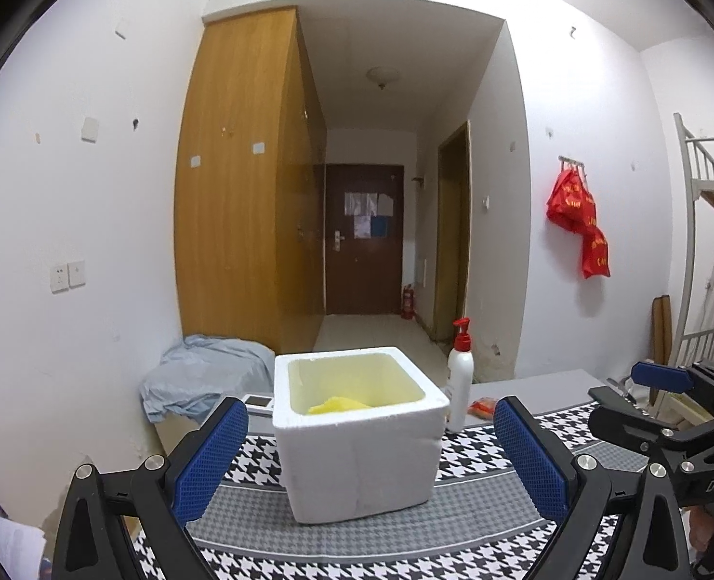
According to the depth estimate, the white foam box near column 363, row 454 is 0.26 meters from the camera.
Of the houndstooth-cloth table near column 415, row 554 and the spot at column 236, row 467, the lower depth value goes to the houndstooth-cloth table near column 415, row 554.
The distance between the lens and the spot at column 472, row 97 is 1.81 meters.
